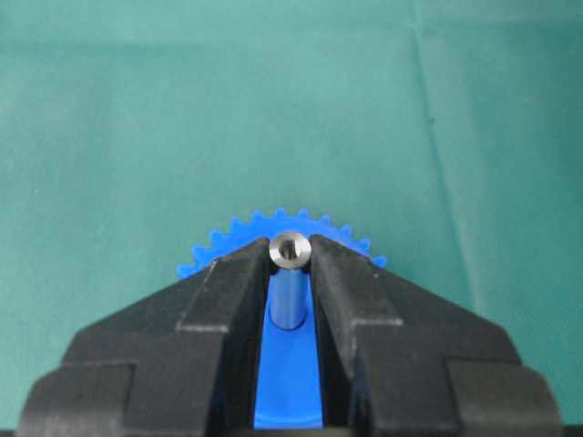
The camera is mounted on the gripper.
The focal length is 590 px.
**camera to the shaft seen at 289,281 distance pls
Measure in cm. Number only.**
16.6

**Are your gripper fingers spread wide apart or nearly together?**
Nearly together

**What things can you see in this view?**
A blue piece with a toothed edge, a small round-ended peg with a pale tip, your dark gripper fingers and a green surface.

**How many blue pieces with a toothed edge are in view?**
One

